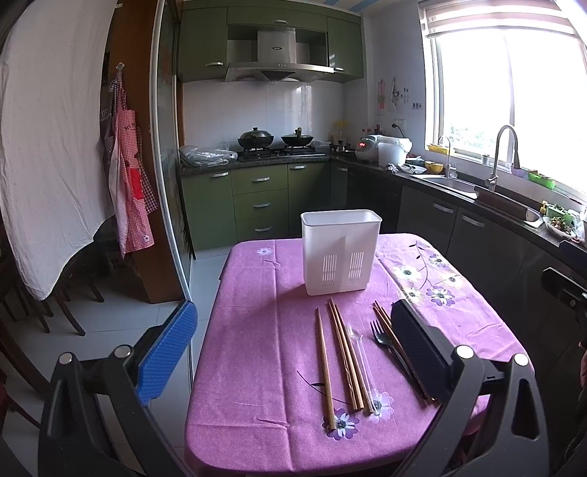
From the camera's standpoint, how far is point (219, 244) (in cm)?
204.6

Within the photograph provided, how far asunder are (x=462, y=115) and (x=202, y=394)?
211.0 cm

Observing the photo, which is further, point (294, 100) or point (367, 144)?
point (294, 100)

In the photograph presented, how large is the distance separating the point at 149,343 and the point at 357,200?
1781 mm

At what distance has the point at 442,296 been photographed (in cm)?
44.3

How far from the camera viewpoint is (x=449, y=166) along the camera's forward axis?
1297mm

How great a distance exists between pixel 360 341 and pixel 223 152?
1.874m

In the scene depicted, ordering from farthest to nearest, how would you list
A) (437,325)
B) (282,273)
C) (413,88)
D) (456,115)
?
(413,88), (456,115), (282,273), (437,325)

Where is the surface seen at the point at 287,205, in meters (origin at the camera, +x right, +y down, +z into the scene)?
(-0.056, -0.289, 2.072)

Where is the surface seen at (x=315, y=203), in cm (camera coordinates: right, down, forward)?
(20.5, -32.4, 213.9)

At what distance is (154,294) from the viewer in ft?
4.657

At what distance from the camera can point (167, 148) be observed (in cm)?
134.7

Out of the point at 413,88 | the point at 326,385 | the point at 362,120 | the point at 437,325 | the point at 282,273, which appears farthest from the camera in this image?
the point at 362,120

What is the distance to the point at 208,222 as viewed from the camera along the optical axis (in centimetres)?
192.0

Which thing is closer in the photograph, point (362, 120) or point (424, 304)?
point (424, 304)

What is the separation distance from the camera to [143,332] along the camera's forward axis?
1199mm

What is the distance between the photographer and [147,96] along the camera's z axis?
911 mm

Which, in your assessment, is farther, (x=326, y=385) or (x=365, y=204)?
(x=365, y=204)

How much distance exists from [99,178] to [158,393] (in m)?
1.337

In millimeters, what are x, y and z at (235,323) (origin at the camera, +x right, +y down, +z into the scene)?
(-107, 157, 408)

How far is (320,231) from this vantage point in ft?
1.339

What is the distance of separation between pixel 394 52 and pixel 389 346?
2367mm

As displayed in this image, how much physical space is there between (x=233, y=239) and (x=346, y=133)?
1.687m
